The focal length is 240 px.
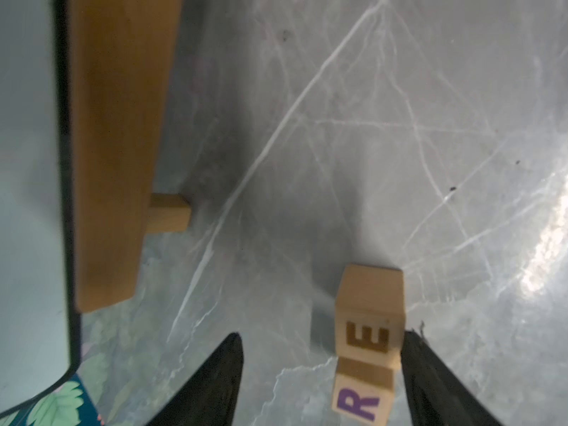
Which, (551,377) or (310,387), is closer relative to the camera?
(551,377)

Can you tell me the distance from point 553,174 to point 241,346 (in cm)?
13.7

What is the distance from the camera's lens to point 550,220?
8.2 centimetres

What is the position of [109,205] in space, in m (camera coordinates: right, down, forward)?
(-0.062, -0.003, 0.095)

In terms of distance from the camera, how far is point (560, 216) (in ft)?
0.262

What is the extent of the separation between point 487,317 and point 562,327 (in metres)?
0.030

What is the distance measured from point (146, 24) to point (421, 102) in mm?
92

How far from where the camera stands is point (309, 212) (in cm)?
12.6

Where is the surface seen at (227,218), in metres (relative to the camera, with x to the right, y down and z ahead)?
(-0.033, 0.003, 0.150)

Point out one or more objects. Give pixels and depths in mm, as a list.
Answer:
- bright glare [561, 206]: 78 mm

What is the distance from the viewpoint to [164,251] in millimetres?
187

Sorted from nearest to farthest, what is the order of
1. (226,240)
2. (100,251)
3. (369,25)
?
(369,25) → (100,251) → (226,240)

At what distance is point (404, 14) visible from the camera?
7.9 cm

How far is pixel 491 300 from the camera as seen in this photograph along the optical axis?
0.103 meters

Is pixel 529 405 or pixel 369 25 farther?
pixel 529 405

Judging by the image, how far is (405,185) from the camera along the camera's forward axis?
100 mm

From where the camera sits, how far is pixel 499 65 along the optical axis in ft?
0.238

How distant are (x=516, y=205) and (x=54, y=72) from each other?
0.162 metres
